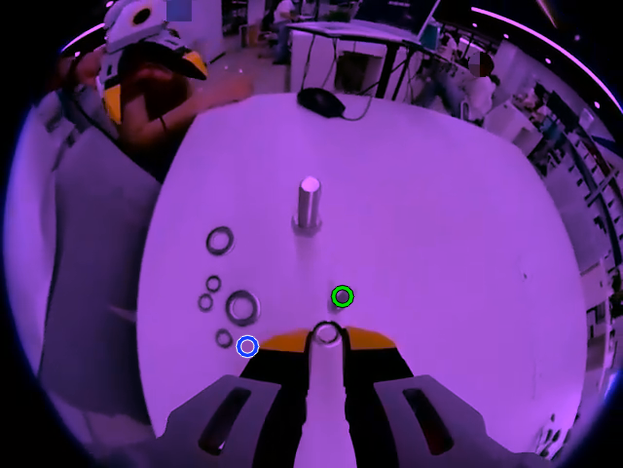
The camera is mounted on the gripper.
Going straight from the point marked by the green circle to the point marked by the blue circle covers 10.3 cm.
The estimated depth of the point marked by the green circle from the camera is 15.5 cm.
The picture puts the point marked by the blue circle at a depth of 16.7 cm.
